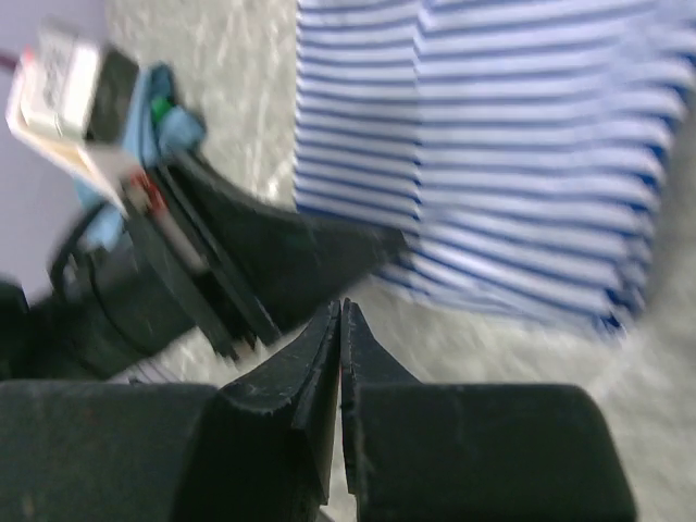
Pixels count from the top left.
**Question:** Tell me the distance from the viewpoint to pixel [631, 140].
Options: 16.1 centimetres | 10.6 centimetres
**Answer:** 16.1 centimetres

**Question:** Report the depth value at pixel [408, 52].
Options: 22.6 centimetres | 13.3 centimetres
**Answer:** 22.6 centimetres

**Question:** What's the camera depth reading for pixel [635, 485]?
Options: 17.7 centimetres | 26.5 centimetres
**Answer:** 17.7 centimetres

